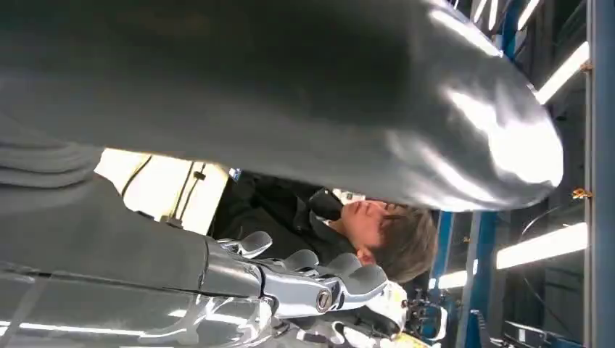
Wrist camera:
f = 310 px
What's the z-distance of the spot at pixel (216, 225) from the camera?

Approximately 79.8 centimeters.

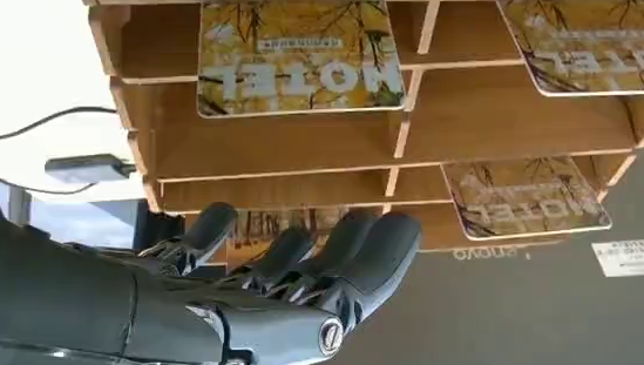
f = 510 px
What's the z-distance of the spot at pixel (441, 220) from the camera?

Approximately 25.4 centimeters.

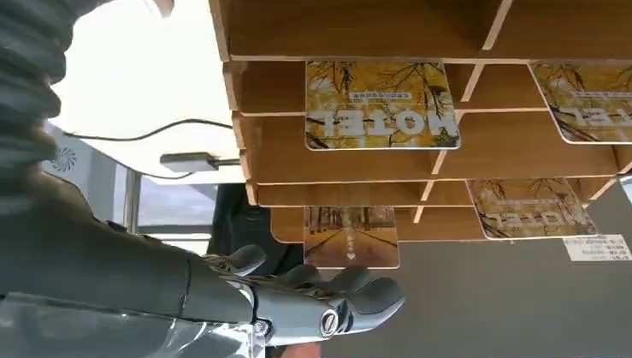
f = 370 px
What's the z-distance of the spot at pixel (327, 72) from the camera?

Approximately 14.2 centimeters.

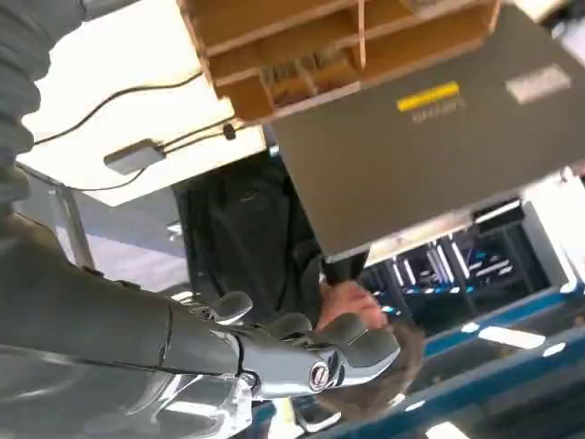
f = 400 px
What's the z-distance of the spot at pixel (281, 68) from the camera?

Approximately 25.4 centimeters.

